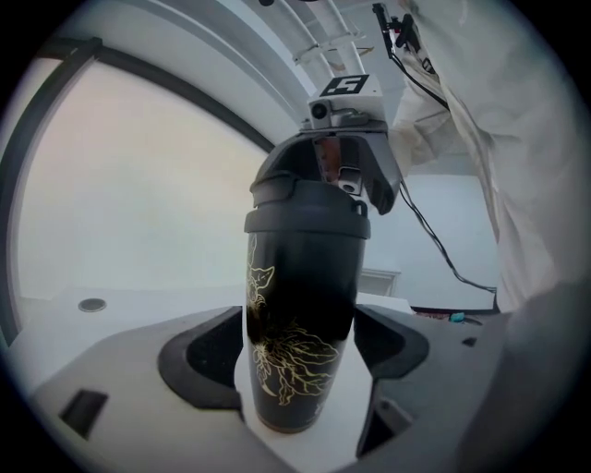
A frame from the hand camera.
**Between the point at (395, 276) and the point at (206, 244), what's the distance? [mm]**
around 2693 mm

**Give me the range from the camera to the point at (395, 276). [mm]**
around 2070 mm

**How far away from the viewer does the point at (312, 226) sit? [mm]**
around 77 mm

**Estimate the distance from the camera to the point at (206, 244). [mm]**
around 724 mm

**If you stretched a string from the point at (335, 345) straight to the point at (259, 213), how long would it be? [mm]**
around 110 mm

**What's the depth to the point at (335, 345)? [mm]**
around 87 mm

**Estimate how far the point at (283, 345) lies from the point at (209, 125) in the physical scene. [mm]**
around 1133 mm

